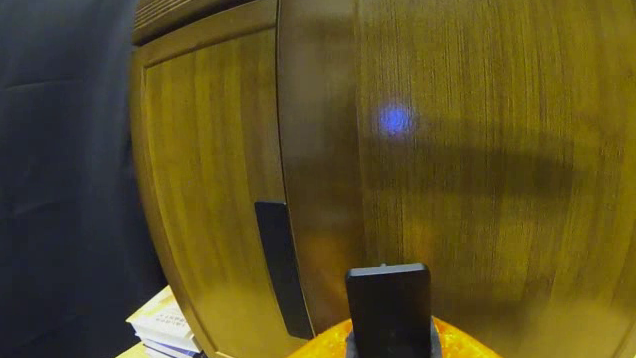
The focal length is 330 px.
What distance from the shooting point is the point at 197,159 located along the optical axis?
0.600 ft

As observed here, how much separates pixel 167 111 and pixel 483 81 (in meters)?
0.18

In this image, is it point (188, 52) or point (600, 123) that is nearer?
point (600, 123)

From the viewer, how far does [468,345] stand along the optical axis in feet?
0.34

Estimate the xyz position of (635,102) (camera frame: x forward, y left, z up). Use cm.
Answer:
(8.1, -13.0, 4.0)

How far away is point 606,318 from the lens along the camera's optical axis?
97 mm

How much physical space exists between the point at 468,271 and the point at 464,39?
11.9 cm

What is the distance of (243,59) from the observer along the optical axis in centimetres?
15.7

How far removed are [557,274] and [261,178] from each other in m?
0.16

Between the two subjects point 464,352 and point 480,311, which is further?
point 480,311

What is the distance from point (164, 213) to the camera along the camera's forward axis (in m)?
0.21

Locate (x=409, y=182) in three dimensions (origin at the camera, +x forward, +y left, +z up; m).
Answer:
(0.132, -0.039, -0.002)

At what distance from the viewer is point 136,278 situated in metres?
0.50

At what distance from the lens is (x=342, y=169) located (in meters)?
0.14

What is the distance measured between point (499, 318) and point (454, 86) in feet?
0.44

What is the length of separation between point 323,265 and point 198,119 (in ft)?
0.39

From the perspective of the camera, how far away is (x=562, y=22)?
8.6 centimetres

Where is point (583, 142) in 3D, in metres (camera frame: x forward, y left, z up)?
(0.097, -0.107, 0.019)

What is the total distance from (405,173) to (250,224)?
90 millimetres

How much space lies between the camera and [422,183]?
13.0 cm
